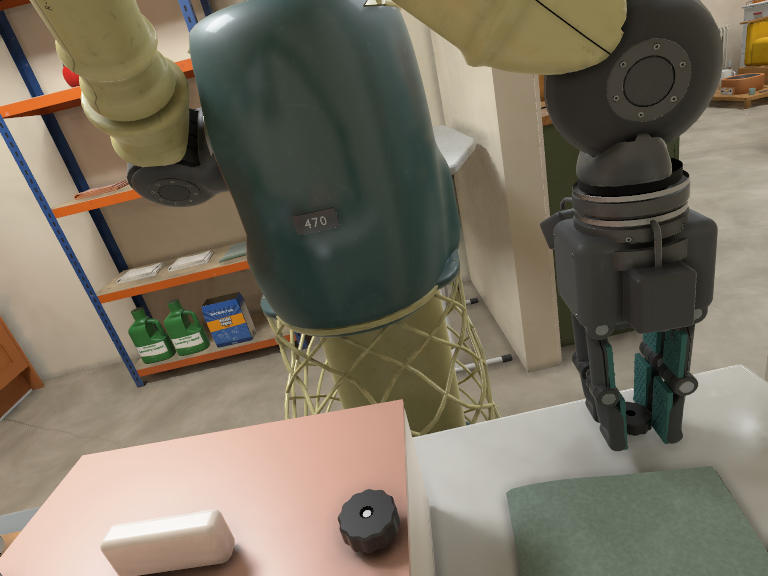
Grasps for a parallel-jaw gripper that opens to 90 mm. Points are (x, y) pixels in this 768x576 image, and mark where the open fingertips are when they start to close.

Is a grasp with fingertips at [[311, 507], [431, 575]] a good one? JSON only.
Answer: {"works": true}

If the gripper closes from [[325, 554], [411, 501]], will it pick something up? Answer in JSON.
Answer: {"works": true}

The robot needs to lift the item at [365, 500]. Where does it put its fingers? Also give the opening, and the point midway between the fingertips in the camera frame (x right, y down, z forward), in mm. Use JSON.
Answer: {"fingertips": [[322, 551], [419, 508]], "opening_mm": 50, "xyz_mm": [-6, 116, 225]}

